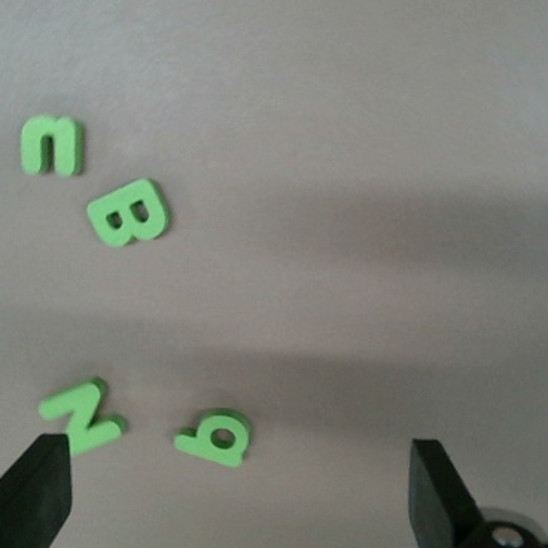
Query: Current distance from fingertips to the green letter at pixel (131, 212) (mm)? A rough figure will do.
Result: 125
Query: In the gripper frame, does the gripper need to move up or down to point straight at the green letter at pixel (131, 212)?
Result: up
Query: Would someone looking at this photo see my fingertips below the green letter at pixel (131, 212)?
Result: yes
